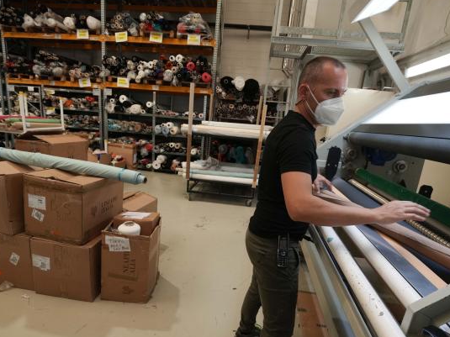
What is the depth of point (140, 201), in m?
2.305
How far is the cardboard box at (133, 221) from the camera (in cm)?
187.5
